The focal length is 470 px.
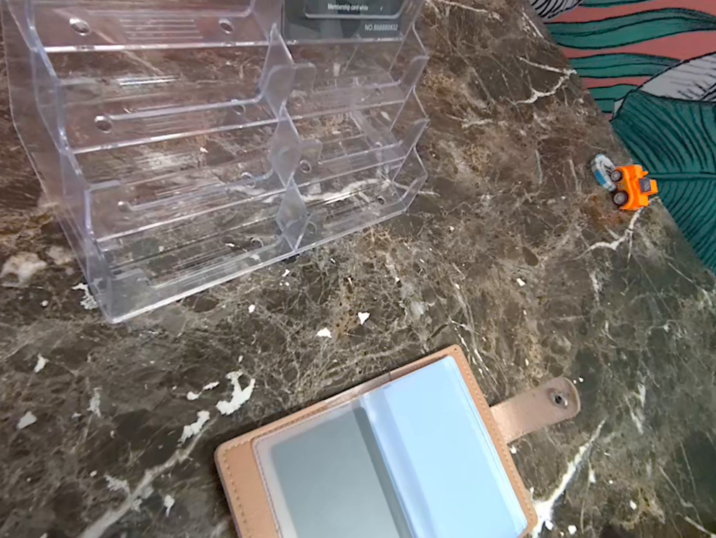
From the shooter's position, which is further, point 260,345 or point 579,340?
point 579,340

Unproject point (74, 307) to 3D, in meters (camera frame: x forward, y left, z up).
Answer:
(0.202, 0.119, -0.015)

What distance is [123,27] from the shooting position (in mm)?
187

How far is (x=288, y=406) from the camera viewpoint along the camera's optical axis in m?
0.23

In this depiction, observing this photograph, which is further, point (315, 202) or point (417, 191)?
point (417, 191)

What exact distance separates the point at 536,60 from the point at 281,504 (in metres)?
0.53

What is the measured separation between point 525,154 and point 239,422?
0.35 metres

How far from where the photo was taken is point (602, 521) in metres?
0.30

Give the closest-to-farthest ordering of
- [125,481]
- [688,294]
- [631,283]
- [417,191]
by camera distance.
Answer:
[125,481] < [417,191] < [631,283] < [688,294]

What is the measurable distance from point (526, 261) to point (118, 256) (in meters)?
0.29

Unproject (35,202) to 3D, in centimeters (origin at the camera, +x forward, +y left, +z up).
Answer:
(21.2, 14.2, 2.7)

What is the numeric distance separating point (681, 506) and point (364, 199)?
1.030ft

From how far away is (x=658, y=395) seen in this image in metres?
0.39

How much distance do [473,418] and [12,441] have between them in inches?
8.51

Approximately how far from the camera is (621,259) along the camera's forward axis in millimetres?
451

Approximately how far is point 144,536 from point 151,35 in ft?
0.60

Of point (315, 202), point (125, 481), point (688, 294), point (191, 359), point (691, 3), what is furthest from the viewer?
point (691, 3)

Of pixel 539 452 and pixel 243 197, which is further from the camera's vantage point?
pixel 539 452

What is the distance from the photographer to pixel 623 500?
31.3 centimetres

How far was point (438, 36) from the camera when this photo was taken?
459mm

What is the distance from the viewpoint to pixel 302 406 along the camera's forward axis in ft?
0.76

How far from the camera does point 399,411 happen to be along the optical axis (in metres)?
0.24

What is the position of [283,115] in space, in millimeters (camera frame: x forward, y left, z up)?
(238, 37, 71)
